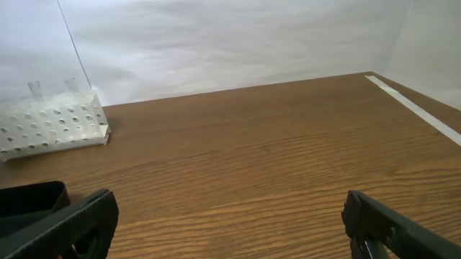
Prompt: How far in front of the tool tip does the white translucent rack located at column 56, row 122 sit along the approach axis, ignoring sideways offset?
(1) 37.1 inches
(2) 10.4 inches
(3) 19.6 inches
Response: (2) 10.4 inches

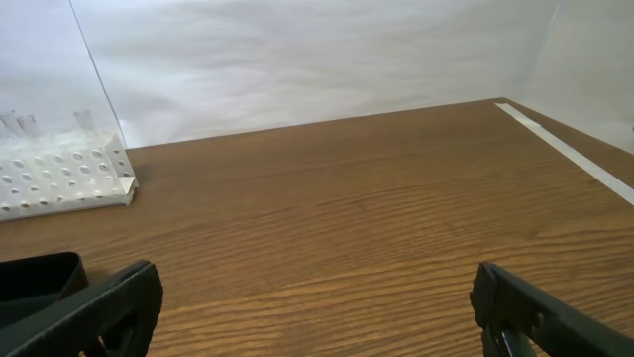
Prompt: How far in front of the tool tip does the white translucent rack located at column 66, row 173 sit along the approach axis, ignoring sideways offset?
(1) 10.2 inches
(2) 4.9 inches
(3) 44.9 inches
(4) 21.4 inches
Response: (1) 10.2 inches

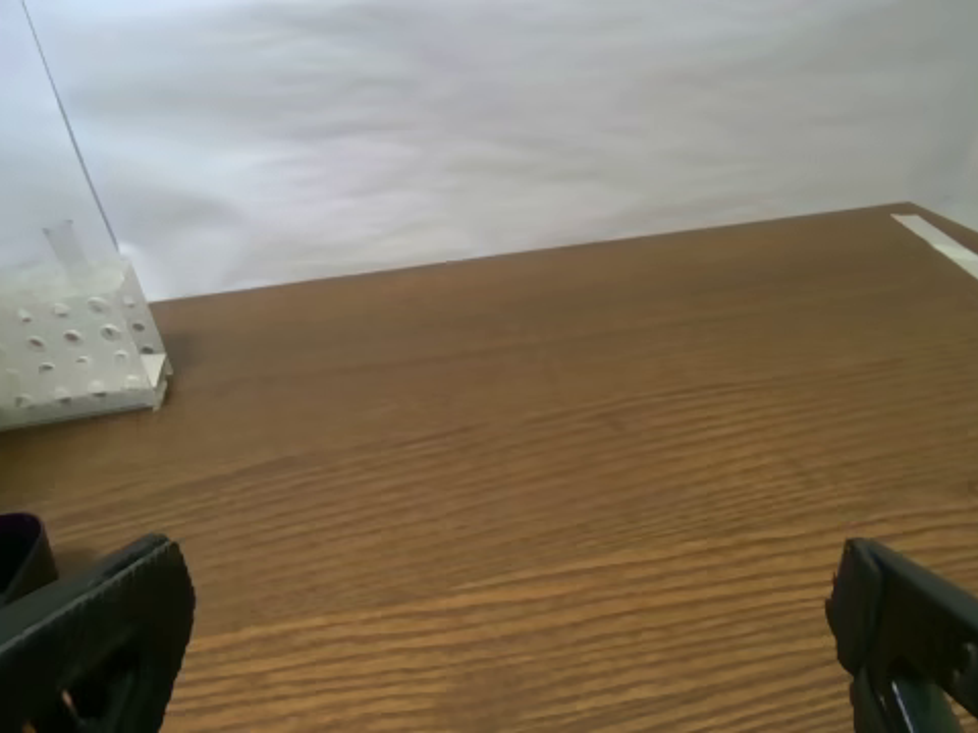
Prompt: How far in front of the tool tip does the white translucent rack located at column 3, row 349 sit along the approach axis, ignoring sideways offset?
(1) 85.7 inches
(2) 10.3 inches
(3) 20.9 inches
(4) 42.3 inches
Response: (2) 10.3 inches

